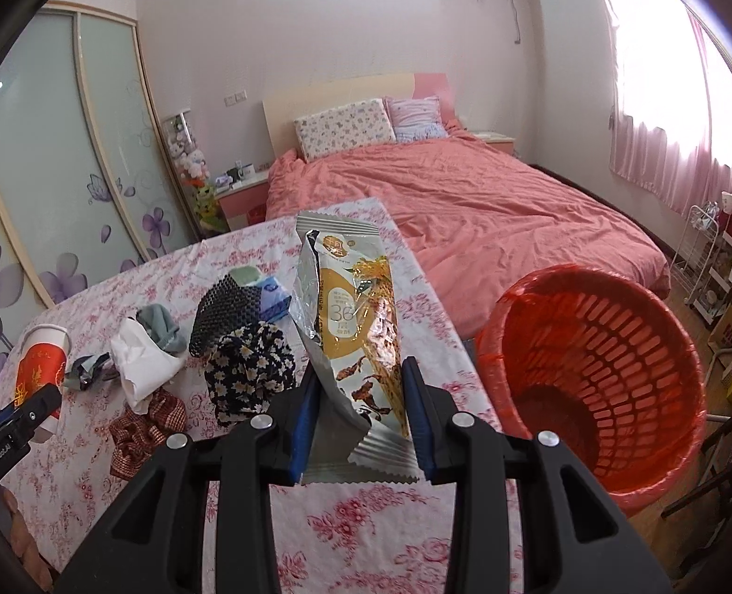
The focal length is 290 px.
At which pixel can you see the red bin, and how far away, in m?
=> 594,379, 0.322 m
